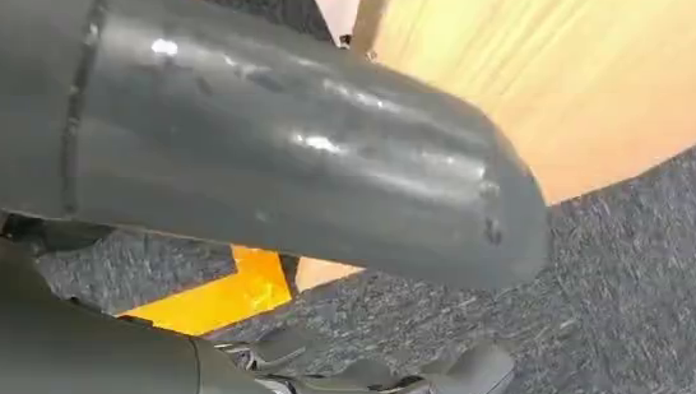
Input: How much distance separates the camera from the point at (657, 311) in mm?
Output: 776
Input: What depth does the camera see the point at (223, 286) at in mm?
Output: 704
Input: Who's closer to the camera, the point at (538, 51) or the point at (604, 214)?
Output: point at (538, 51)
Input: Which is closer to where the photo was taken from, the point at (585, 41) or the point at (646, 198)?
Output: point at (585, 41)
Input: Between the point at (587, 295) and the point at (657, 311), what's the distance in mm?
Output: 111
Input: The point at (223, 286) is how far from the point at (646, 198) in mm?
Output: 639
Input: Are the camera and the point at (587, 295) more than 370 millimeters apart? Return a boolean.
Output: True
